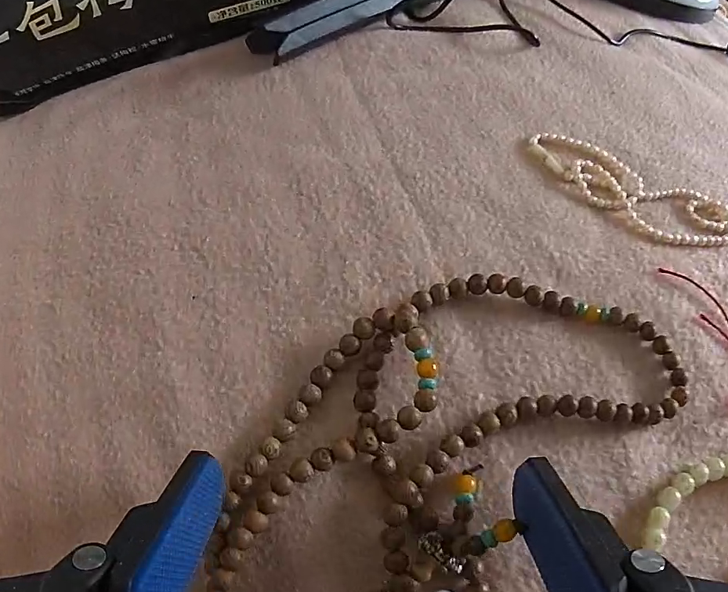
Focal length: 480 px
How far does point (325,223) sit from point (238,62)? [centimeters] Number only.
12.5
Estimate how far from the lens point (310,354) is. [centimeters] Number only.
14.6
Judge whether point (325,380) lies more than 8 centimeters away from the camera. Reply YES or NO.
YES
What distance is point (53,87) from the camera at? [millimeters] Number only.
224
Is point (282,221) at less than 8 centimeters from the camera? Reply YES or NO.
NO
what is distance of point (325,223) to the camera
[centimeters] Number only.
17.2
